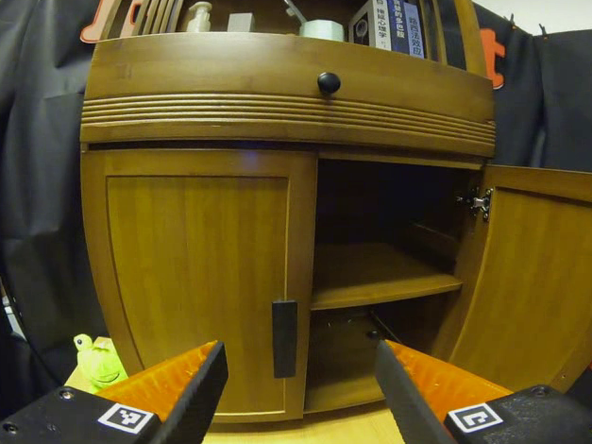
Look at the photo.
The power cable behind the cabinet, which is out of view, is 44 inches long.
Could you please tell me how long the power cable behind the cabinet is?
The power cable is 44 inches long.
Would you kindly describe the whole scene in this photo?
A brown wooden cabinet stands in front of dark hanging fabric, with its right door open and its left door closed. Books and other small items sit above a wide drawer, and a green toy lies near the lower left. The two orange and black fingers of a gripper reach in from the bottom of the view.
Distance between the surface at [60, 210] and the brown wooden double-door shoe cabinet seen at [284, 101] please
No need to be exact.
Best guess: 65 cm.
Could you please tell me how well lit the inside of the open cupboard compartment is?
Quite dark and shadowy
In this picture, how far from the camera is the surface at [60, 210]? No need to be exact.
Its depth is about 58 cm.
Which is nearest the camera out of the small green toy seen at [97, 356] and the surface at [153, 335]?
The surface at [153, 335] sits closer.
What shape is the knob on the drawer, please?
Round
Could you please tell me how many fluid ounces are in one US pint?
There are 16 US fluid ounces in one US pint.
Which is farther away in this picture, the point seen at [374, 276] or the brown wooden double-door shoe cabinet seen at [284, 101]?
The point seen at [374, 276] is farther.
